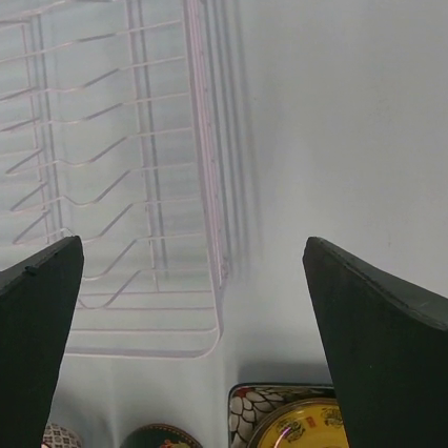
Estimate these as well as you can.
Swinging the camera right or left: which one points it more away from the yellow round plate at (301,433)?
Left
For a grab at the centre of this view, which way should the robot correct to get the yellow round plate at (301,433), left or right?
Right
